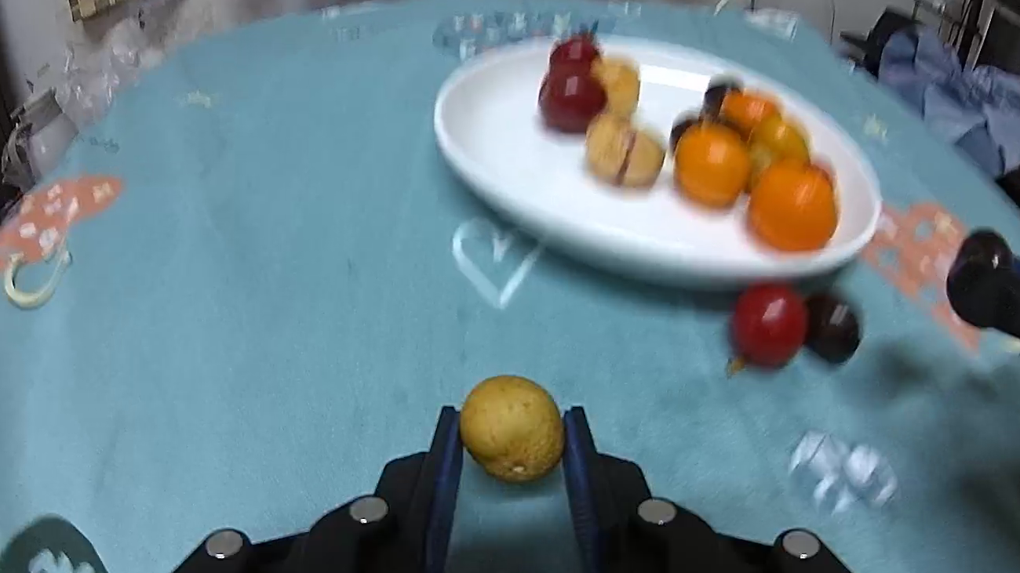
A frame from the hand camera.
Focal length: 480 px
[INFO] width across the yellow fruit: 2.5 centimetres
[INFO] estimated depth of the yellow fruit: 10.7 centimetres
